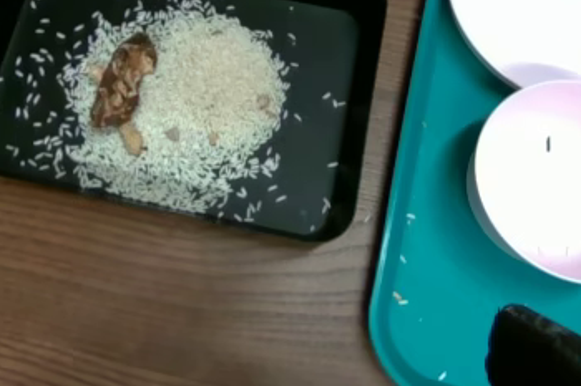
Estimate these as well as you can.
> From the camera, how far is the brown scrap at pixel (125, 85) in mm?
Looks like 362 mm.
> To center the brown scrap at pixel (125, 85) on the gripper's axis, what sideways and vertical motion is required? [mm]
The gripper should go 73 mm to the left and 56 mm down.
